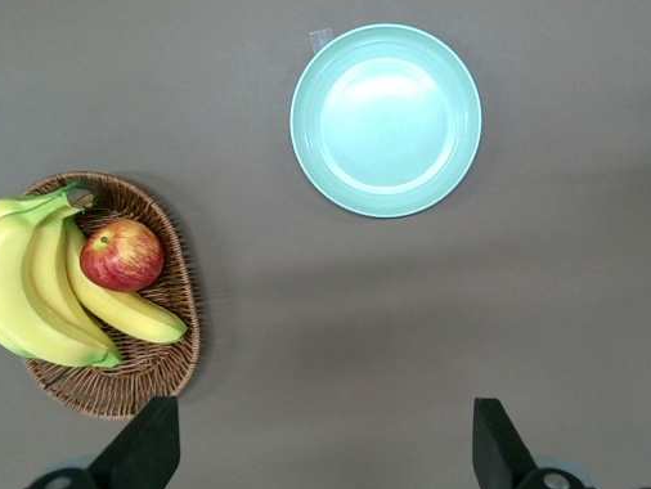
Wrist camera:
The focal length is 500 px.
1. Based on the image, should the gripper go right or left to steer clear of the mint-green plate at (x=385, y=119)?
left
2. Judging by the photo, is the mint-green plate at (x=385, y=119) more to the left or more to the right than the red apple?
right
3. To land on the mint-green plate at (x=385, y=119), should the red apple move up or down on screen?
up
